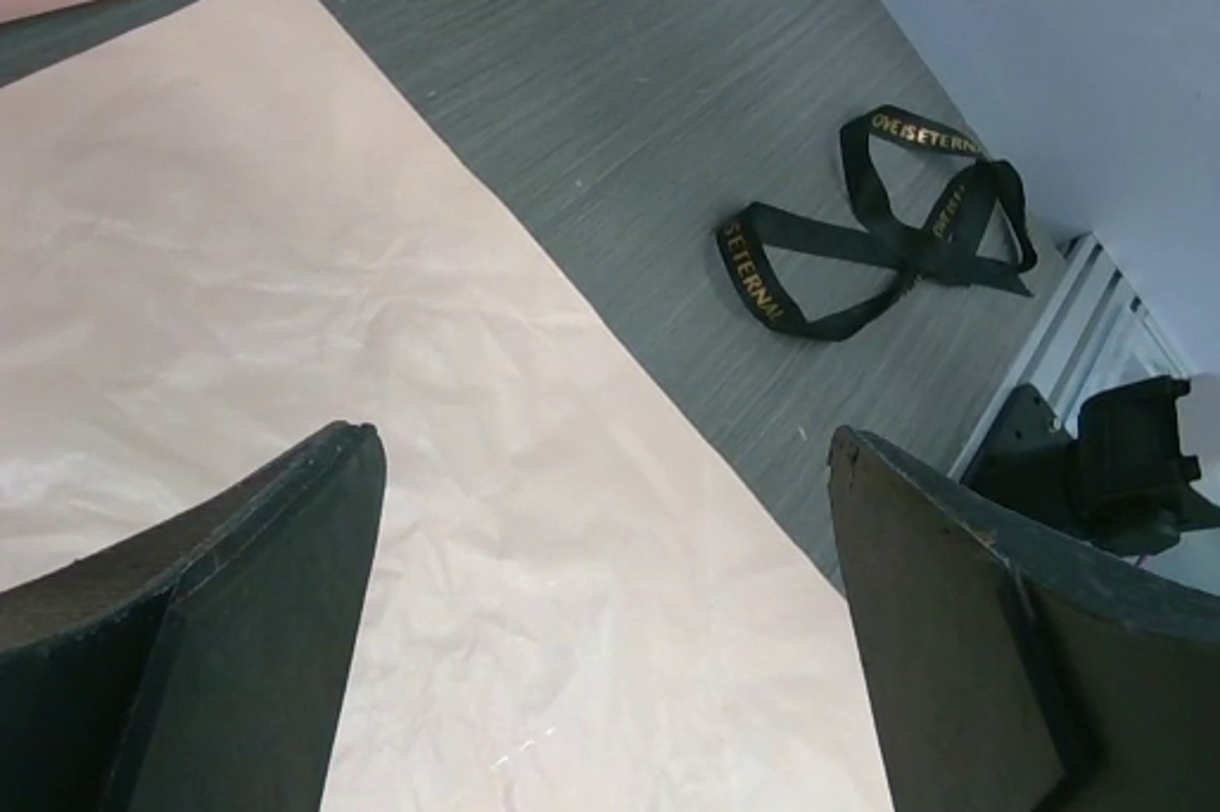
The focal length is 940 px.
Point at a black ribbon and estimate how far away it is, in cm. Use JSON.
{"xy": [941, 250], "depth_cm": 66.3}
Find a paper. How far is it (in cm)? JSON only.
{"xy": [191, 248], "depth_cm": 39.0}
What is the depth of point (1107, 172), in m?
0.759
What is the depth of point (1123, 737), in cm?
6.4
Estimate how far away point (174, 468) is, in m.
0.359
